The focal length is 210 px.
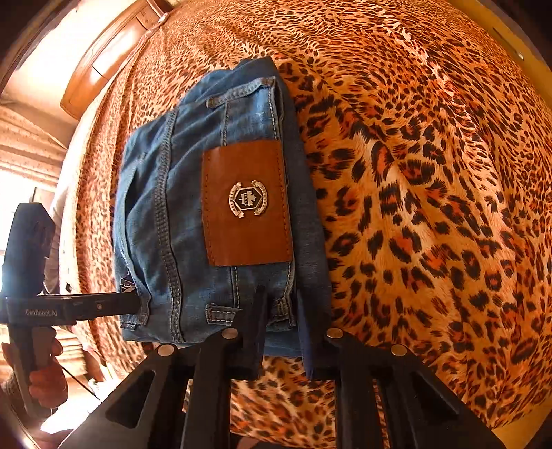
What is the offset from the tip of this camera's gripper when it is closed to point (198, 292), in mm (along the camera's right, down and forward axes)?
(-56, 1, 3)

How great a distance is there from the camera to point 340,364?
0.060 metres

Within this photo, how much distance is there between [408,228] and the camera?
0.107 metres

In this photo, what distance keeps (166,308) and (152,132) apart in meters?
0.174

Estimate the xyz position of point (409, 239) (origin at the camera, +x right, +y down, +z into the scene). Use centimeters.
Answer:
(7.4, 0.1, 10.6)

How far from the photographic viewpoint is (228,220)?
126mm

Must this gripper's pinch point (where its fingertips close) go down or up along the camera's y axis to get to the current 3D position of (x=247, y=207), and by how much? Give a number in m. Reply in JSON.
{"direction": "up", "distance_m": 0.054}

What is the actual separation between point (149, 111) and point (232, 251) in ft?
1.065

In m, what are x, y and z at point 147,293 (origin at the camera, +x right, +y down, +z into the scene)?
(-0.110, 0.046, 0.146)

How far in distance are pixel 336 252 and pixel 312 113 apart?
105 mm

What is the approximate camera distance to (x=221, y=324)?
12.3cm

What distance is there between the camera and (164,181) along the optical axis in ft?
0.475

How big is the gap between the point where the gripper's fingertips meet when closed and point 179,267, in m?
0.074

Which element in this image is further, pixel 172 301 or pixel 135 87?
pixel 135 87

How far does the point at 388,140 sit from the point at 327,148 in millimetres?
44

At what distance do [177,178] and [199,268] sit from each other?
68 mm

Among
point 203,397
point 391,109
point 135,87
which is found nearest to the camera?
point 203,397

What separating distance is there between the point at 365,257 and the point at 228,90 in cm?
17.0

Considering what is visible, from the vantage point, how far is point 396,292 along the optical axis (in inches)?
4.23

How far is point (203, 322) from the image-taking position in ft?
0.419

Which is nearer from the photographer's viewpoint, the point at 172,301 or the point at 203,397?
the point at 203,397

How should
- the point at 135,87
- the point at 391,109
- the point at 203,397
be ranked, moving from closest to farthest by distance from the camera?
the point at 203,397
the point at 391,109
the point at 135,87

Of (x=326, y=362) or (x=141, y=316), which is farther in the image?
(x=141, y=316)

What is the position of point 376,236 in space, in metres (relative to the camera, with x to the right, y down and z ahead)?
(0.057, 0.000, 0.116)

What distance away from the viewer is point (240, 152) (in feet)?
0.418

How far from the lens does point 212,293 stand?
130mm

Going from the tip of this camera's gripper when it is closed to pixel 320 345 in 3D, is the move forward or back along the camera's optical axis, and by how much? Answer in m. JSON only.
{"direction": "back", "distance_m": 0.057}
